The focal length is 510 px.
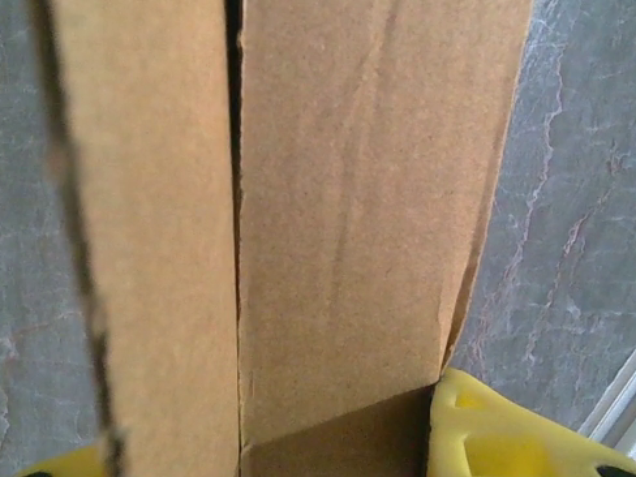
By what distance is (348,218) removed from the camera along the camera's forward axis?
0.065m

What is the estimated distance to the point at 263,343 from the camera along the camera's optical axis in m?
0.069

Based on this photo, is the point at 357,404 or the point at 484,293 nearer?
the point at 357,404

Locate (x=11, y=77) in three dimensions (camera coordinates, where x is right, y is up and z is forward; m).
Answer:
(-0.114, 0.060, 0.185)

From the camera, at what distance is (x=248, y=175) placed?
0.193 ft

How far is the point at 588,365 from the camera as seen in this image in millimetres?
269

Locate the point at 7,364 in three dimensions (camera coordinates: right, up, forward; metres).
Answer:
(-0.141, -0.057, 0.232)

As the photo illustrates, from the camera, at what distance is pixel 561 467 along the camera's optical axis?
0.204 ft

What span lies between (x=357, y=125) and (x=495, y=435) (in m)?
0.045

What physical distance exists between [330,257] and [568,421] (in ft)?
0.896

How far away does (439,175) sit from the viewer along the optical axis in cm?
6.8

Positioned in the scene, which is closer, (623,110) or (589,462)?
(589,462)

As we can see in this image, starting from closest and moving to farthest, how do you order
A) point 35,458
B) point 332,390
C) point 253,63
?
point 253,63, point 332,390, point 35,458

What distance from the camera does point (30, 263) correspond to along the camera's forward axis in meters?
0.214

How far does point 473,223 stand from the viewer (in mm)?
73

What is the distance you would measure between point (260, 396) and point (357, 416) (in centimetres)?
1.7
